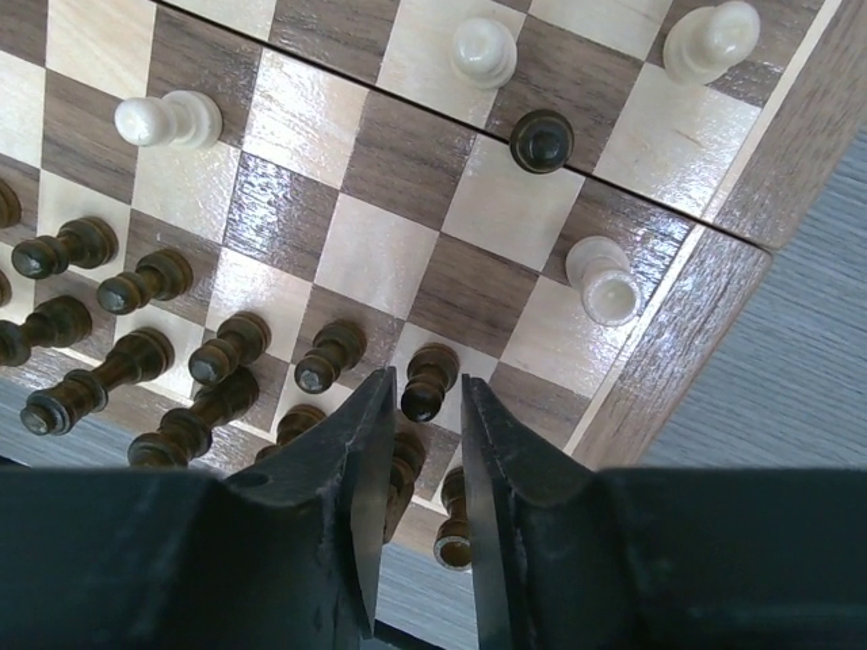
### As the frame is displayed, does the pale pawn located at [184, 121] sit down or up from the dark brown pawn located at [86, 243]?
Up

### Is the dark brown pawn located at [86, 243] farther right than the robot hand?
No

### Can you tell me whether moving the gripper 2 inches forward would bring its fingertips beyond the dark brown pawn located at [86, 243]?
Yes

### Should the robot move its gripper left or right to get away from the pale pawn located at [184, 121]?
Right

